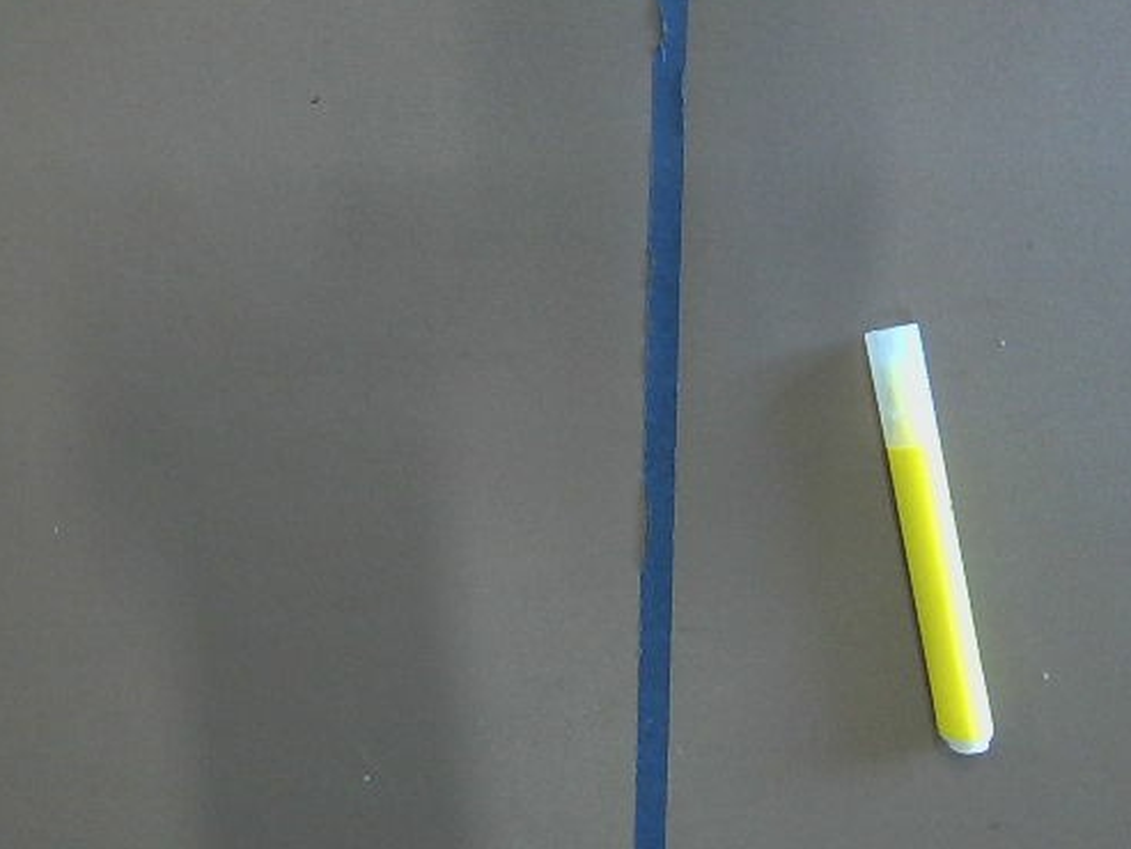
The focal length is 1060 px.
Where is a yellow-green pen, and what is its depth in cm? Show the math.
Location: (895, 349)
Edges: (891, 329), (970, 754)
Apparent span = sqrt((970 - 891)^2 + (754 - 329)^2) = 432 px
True span: about 13.3 cm
Distance = focal length * true span / apparent span = 1060 * 13.3 / 432 = 32.6 cm
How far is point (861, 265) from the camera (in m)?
0.323
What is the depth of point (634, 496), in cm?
33.5
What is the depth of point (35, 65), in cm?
33.7
